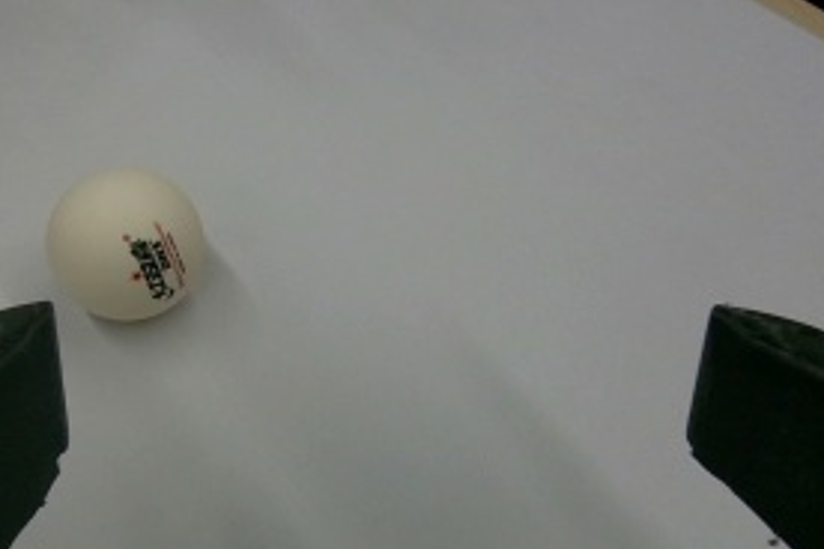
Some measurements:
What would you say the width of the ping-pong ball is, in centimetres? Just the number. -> 3.8
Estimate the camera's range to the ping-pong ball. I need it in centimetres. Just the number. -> 15.2
